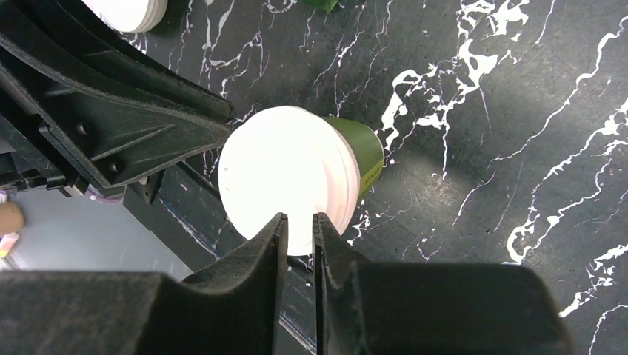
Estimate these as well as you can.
Query: distance from fingertips to the white lid @ column 289, row 173?
Result: around 1.4 inches
